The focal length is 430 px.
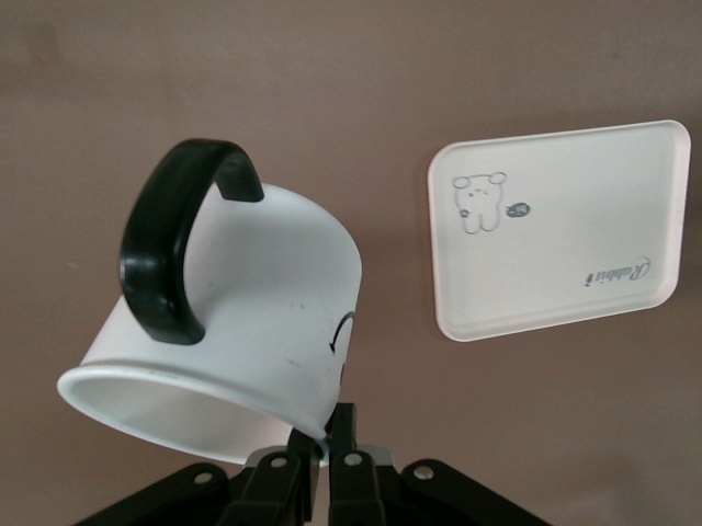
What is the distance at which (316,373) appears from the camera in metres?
0.15

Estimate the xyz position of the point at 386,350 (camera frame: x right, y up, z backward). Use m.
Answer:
(0.036, -0.093, -0.481)

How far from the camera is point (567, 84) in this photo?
441 millimetres

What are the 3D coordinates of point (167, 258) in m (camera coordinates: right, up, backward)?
(-0.045, 0.002, -0.101)

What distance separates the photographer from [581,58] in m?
0.44

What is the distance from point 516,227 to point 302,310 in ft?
1.24

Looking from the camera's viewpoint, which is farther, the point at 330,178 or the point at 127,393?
the point at 330,178

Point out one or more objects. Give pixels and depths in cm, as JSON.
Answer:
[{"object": "cup", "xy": [241, 317], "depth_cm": 13.8}, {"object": "tray", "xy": [559, 230], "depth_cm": 47.7}]

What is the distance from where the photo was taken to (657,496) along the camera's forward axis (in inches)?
23.85

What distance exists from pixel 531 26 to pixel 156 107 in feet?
1.22

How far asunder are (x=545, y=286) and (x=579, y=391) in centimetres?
15.9

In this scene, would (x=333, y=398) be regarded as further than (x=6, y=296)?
No

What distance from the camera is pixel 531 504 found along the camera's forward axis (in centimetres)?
57.1

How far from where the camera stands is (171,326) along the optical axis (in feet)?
0.37

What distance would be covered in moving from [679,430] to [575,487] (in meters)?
0.17

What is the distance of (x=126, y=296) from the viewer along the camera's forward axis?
0.11 m

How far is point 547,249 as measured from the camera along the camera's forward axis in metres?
0.48

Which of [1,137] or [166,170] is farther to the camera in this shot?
[1,137]
